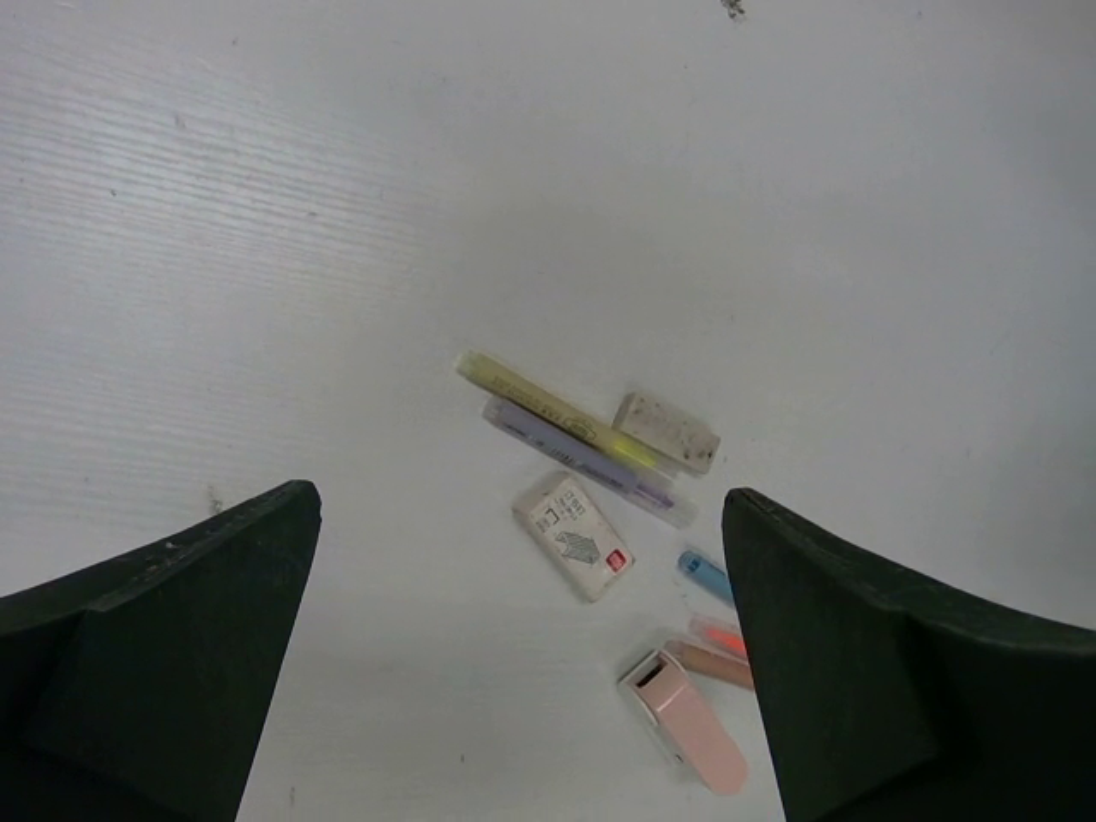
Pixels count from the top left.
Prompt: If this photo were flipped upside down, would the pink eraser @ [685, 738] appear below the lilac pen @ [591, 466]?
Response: no

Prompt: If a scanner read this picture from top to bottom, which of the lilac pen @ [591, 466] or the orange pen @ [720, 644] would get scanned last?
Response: the orange pen

